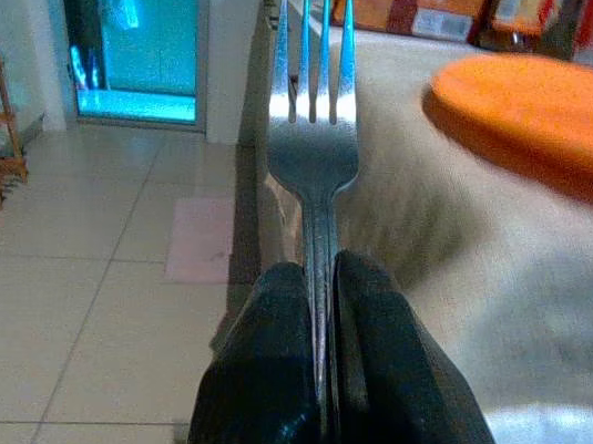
(1) Find the depth of the fork seen at (313,136).
A. 4 cm
B. 13 cm
C. 6 cm
D. 9 cm
Solution: B
(2) Depth comparison between point (350,362) and point (419,112): which is farther?
A. point (350,362)
B. point (419,112)
Solution: B
(3) How far off is point (93,311) from whoever took this picture?
A. 29 cm
B. 57 cm
C. 111 cm
Solution: C
